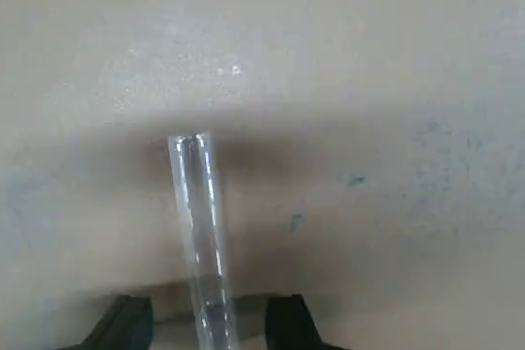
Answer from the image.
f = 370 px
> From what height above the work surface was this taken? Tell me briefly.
The camera is at 15.6 cm.
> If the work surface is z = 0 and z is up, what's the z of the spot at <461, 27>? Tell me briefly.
Its height is 0.0 cm.
